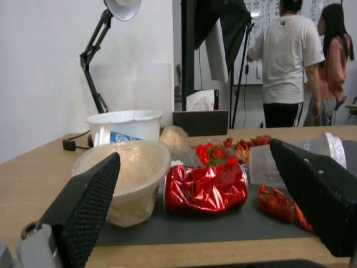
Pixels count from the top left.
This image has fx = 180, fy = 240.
### What's the end-to-end length of the red foil wrapper located at (x=205, y=188)? Measure in centimetres. Just the number.
12.8

### Find the distance between the red foil wrapper located at (x=205, y=188) and the camera. Measure in centimetres. Just the number.
29.6

